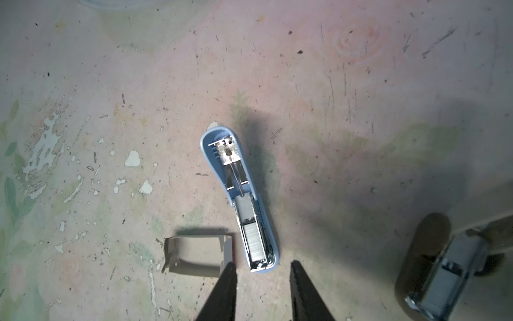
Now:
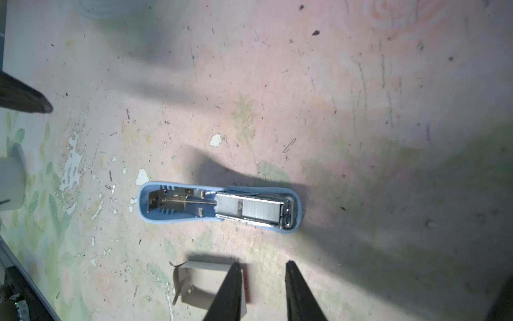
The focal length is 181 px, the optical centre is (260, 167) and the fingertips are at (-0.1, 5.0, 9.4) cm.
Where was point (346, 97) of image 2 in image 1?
[320, 99]
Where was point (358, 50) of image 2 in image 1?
[329, 68]
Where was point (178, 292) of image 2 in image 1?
[166, 263]
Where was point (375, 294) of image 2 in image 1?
[337, 246]
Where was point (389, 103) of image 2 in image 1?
[348, 106]
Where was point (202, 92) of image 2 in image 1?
[203, 86]
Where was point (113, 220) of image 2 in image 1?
[93, 202]
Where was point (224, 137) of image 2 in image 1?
[221, 124]
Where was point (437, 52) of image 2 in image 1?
[377, 75]
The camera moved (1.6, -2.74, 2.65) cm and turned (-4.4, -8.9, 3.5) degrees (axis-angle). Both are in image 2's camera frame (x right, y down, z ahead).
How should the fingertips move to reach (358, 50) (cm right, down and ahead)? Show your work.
Match in image 1: (329, 68)
Lens distortion: small, but non-square pixels can throw off triangulation
Depth by eye: about 10.8 cm
Right of the camera: about 5.8 cm
Down from the camera: about -6.6 cm
From the fingertips = (right, down, depth) - fingertips = (5.8, -6.6, 10.8) - (-0.1, 5.0, 9.4) = (5.9, -11.6, 1.4) cm
If I closed now, would that point be between the fingertips? no
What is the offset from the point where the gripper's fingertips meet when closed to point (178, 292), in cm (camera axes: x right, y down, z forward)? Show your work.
Match in image 1: (166, 263)
Lens distortion: small
Without the rotation = (166, 263) rotated by (4.4, 8.9, -3.5) degrees = (207, 245)
Shift in y = 245 - 292 = -47 px
Pixels from centre = 245 - 167 = 78 px
Depth = (focal length * move down - pixels from centre * move ahead) / shift = (181 * (-2.74) - 78 * 2.65) / (-47) = (-495.94 - 206.7) / (-47) = -702.64 / (-47) = 14.9 cm
Right of the camera: about -6.8 cm
Down from the camera: about 9.6 cm
From the fingertips = (right, down, depth) - fingertips = (-6.8, 9.6, 14.9) - (-0.1, 5.0, 9.4) = (-6.7, 4.6, 5.5) cm
If I closed now, would that point be between the fingertips? no
